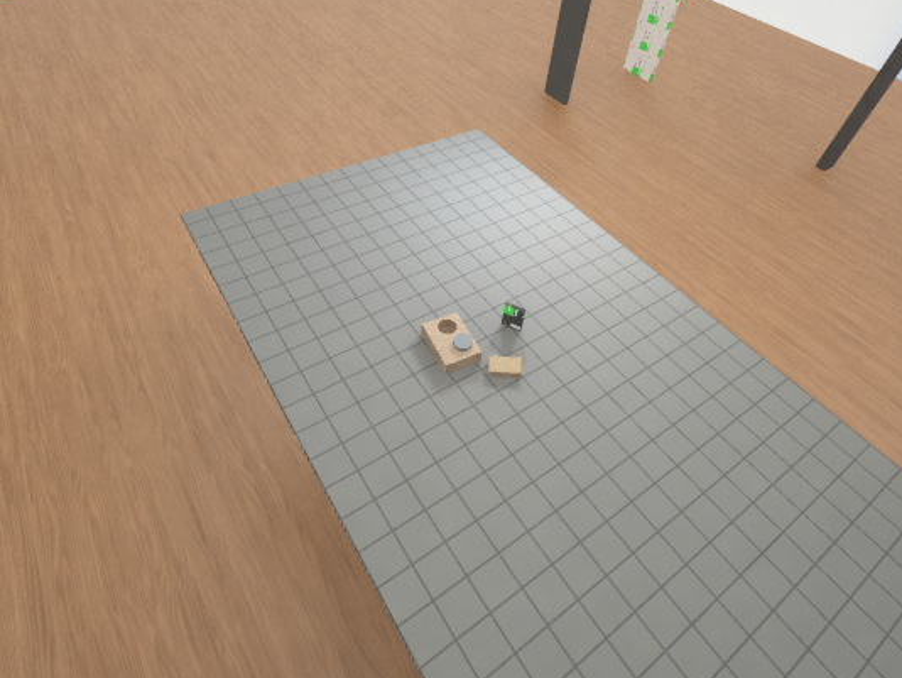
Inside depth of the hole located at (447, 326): 0.8 inches
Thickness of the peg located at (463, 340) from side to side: 1.4 inches
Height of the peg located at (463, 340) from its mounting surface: 0.3 inches
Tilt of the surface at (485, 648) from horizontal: 0°
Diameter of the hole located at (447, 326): 1.4 inches
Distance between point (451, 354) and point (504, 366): 3.9 inches
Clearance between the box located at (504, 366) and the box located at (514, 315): 3.0 inches
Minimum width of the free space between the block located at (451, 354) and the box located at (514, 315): 3.2 inches
